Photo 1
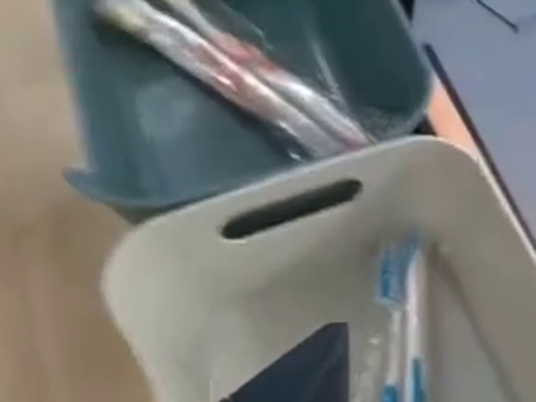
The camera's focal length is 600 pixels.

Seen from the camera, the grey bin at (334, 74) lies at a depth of 33 cm.
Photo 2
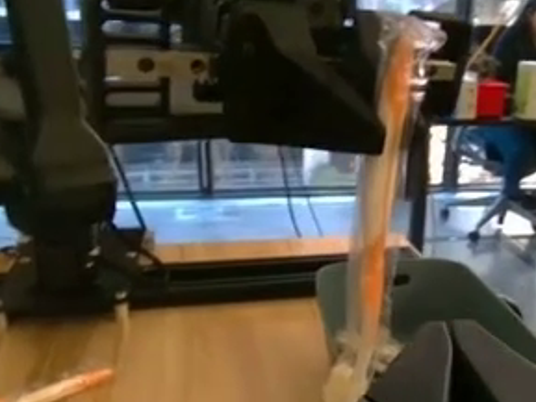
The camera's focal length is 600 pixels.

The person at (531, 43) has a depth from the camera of 246 cm.
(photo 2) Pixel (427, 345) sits 9 cm from the camera.
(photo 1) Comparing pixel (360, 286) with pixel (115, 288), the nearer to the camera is pixel (115, 288).
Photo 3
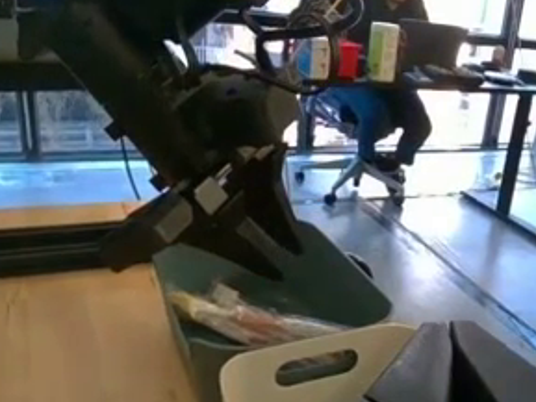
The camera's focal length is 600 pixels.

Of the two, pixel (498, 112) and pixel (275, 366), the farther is pixel (498, 112).
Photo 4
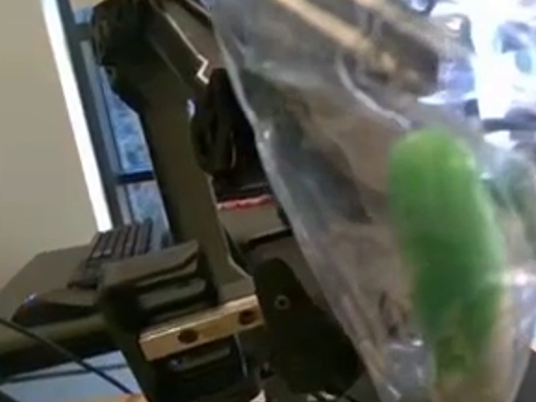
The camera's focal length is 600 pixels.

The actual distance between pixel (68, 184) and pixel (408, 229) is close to 364 cm.
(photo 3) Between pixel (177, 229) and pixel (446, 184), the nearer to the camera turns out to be pixel (177, 229).
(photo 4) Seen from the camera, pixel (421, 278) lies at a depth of 7 cm.
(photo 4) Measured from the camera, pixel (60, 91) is 348 cm away.
